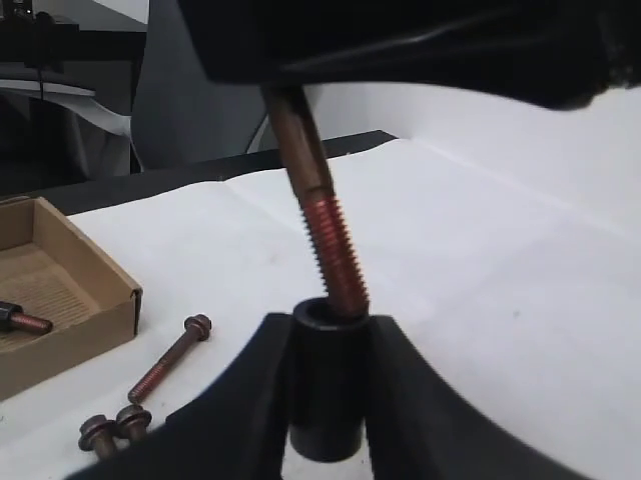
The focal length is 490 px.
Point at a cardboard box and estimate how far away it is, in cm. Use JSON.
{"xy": [56, 274], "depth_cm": 38.6}
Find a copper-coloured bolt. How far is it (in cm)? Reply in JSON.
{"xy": [303, 155], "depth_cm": 10.5}
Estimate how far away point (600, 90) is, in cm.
8.1
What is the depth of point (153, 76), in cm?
109.2
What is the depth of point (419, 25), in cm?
9.1
